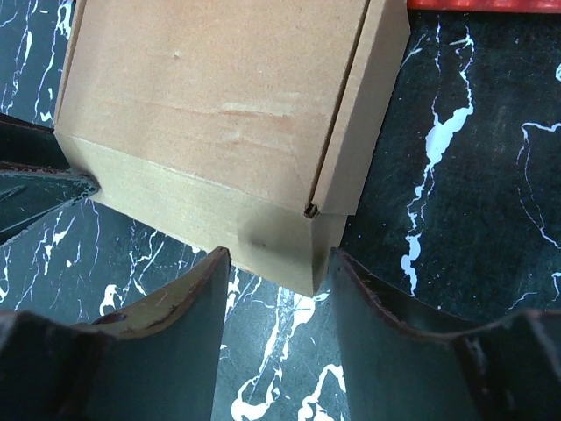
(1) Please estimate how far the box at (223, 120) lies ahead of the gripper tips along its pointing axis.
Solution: About 4.3 centimetres.
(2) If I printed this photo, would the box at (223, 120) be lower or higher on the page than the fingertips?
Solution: Higher.
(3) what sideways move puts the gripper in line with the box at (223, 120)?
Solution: Left 2.4 centimetres.
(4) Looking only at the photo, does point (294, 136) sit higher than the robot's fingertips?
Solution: Yes.
